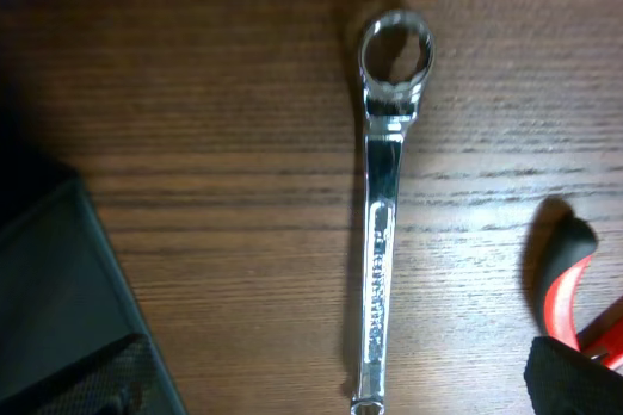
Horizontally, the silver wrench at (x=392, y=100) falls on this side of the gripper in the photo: right
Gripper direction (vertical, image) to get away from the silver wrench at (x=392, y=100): down.
